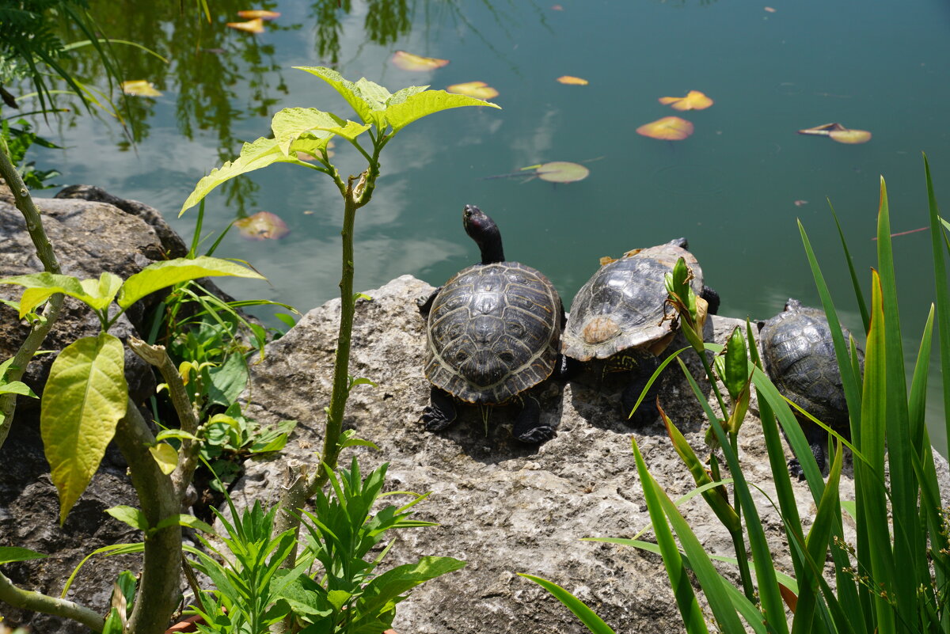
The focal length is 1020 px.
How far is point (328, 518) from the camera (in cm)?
141.9
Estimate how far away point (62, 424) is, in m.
1.00
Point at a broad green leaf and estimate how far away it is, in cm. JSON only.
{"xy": [81, 412], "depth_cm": 100.8}
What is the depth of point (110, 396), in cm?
101.6
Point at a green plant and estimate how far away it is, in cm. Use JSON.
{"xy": [352, 191], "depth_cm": 117.8}
